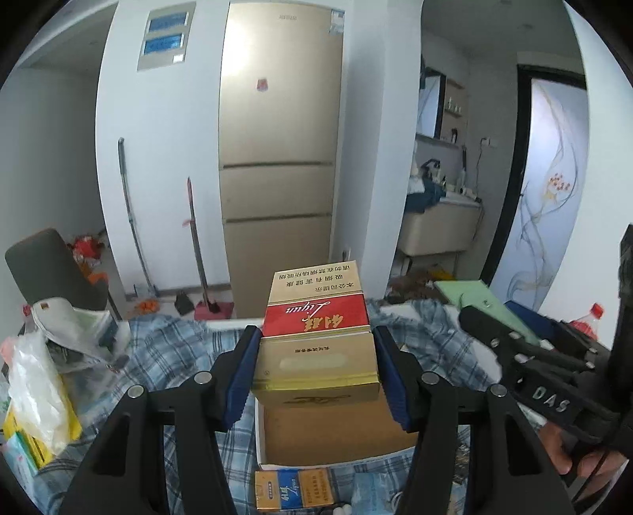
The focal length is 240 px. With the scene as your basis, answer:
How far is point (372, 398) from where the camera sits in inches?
3.75

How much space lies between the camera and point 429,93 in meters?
1.499

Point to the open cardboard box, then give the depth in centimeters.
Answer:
(336,432), 28.1 centimeters

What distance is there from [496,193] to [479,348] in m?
1.759

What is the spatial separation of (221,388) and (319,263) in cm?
120.4

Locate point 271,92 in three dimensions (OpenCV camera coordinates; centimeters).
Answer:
(-18.4, -70.7, 79.0)

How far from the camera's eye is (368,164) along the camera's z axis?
1.252 meters

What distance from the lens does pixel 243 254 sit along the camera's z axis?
1118 millimetres

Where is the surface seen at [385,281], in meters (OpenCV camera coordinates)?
(0.466, 0.099, 1.612)

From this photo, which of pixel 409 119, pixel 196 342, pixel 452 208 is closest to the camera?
pixel 196 342

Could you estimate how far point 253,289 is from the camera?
1.231 metres

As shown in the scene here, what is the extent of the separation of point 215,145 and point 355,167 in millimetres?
865

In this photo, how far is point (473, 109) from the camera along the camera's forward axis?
1488 mm

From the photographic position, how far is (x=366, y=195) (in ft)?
4.347

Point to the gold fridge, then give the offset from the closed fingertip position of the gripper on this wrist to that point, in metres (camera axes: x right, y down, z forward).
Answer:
[281,158], offset (-0.150, -0.496, 0.820)

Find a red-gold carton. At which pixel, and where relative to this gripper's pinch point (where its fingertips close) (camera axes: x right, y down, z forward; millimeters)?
(316,337), offset (0, -2, -21)

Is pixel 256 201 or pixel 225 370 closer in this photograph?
pixel 225 370

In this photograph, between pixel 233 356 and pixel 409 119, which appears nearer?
pixel 233 356

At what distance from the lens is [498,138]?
1361 millimetres

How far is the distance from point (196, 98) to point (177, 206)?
69.5 cm
